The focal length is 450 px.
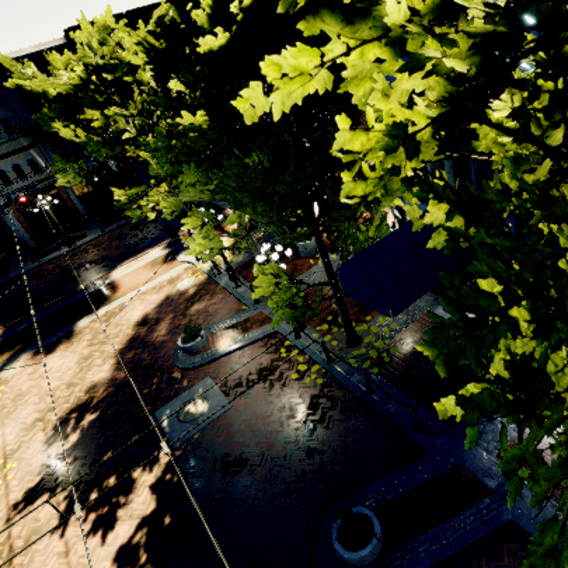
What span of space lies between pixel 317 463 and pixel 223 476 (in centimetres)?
267

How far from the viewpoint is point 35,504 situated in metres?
14.3

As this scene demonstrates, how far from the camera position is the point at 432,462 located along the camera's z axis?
10418mm

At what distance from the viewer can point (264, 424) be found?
13.6 meters

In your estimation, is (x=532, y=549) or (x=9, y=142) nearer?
(x=532, y=549)

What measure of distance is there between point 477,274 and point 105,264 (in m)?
28.6

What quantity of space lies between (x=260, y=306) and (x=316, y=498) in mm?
8937

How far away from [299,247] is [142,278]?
370 inches

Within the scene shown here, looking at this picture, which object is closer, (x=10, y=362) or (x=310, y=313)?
(x=310, y=313)

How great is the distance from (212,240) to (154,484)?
28.9 feet

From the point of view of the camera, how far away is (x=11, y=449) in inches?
662

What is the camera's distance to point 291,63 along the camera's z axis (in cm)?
275

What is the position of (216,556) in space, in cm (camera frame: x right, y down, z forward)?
(-147, 631, 1080)

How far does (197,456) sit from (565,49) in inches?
524

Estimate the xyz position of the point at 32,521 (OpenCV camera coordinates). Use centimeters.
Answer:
(-689, 665, 1379)

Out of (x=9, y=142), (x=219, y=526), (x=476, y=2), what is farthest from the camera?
(x=9, y=142)

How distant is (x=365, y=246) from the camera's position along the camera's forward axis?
12.6 m

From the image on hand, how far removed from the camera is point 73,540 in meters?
12.7

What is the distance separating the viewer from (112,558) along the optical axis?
1180cm

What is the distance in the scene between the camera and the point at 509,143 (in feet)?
17.8

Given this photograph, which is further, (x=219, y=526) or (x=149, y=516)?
(x=149, y=516)

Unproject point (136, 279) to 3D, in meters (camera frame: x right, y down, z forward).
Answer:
(-7.54, -0.24, 25.04)

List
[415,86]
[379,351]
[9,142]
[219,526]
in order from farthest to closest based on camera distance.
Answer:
[9,142] → [379,351] → [219,526] → [415,86]
